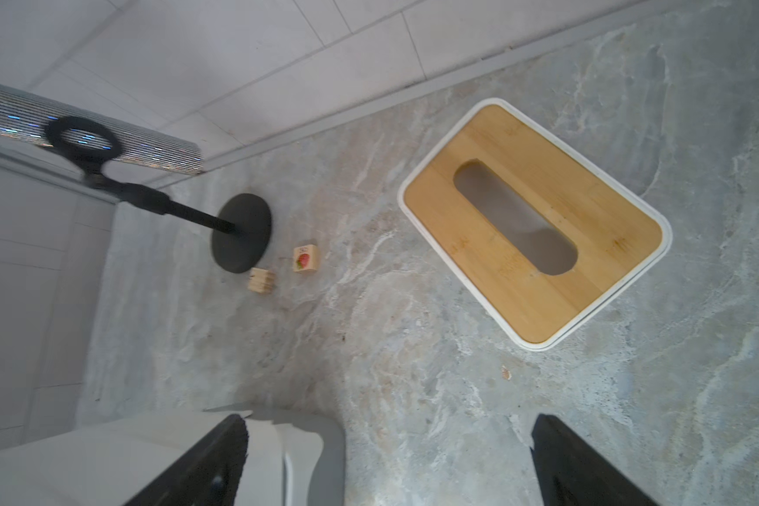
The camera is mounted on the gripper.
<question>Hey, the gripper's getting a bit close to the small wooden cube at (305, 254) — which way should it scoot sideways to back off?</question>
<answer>Right.</answer>
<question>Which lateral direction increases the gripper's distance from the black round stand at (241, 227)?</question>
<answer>Right.</answer>
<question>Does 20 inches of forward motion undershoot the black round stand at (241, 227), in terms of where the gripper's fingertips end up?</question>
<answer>No.</answer>
